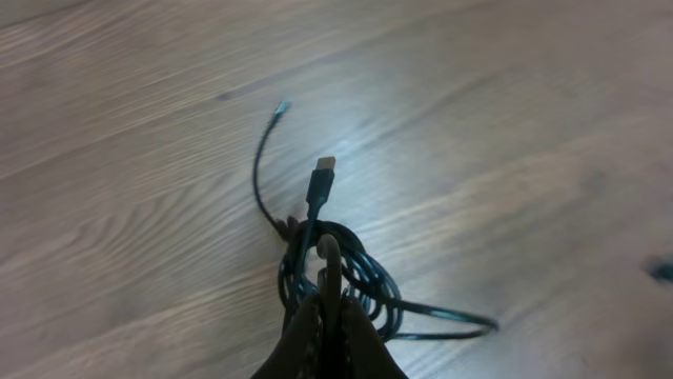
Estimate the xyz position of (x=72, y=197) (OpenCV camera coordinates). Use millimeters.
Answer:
(-309, 9, 394)

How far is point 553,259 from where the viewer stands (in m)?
0.430

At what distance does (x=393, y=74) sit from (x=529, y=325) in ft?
1.171

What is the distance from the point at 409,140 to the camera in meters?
0.427

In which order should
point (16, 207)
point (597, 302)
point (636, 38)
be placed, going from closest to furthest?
point (16, 207), point (597, 302), point (636, 38)

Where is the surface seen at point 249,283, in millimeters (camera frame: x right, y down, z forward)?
(-103, 110, 401)

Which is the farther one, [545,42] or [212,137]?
[545,42]

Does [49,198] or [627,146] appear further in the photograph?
[627,146]

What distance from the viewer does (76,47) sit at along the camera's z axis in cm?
40.7

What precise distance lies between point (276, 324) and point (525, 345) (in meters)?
0.307

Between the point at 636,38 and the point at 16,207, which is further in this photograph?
the point at 636,38

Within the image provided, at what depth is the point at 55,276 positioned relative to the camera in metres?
0.387

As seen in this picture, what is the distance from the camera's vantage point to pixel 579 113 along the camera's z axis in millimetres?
446

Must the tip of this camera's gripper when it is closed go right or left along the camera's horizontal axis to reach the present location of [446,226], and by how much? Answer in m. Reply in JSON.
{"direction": "right", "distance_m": 0.135}

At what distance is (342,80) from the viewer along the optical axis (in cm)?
42.7

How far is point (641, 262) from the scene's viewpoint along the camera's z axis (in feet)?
1.436

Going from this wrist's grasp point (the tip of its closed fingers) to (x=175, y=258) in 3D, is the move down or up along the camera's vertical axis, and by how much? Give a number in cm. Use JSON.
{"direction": "down", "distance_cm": 4.6}

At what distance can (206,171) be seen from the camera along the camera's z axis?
16.02 inches

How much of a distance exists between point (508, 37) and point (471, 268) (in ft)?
1.000

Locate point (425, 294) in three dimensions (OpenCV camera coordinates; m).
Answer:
(0.107, 0.127, 0.415)

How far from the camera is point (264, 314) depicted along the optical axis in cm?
40.0

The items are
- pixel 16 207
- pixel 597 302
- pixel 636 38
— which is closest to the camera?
pixel 16 207

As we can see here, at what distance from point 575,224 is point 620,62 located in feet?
0.752

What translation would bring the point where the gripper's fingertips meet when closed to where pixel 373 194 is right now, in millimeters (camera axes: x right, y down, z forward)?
(45, -29, 324)

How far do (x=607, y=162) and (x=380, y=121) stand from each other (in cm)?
30.5

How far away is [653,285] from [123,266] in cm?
65.7

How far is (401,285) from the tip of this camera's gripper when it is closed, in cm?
33.8
